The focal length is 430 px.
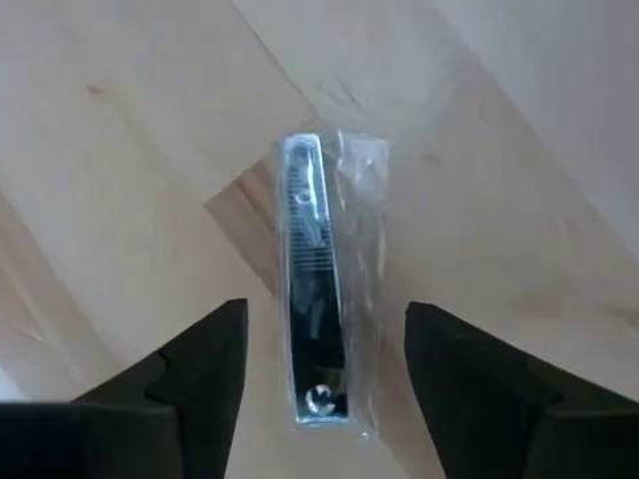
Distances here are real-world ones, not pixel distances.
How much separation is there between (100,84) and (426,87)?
99 millimetres

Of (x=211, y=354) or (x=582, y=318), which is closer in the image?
(x=211, y=354)

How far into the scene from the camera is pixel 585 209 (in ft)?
0.40

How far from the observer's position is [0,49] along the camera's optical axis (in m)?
0.13

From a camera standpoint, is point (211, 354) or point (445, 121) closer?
point (211, 354)

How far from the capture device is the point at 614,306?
0.12 m

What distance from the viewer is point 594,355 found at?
0.12 meters

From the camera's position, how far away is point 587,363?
124 mm

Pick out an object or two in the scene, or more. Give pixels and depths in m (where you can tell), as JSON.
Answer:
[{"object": "clear-wrapped metal clipper", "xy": [312, 280]}, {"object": "tabletop", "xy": [59, 160], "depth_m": 0.133}]

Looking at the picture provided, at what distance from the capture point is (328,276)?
11.8cm

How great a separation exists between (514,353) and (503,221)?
55mm

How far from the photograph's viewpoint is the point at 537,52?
0.12 m

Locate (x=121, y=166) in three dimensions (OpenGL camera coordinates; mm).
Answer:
(-63, 23, -131)

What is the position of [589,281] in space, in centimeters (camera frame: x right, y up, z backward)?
(7.3, -1.2, -12.3)

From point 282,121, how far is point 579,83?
0.264 ft

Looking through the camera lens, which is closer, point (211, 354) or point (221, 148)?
point (211, 354)

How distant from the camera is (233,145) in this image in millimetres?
128

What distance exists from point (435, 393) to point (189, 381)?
0.05 m
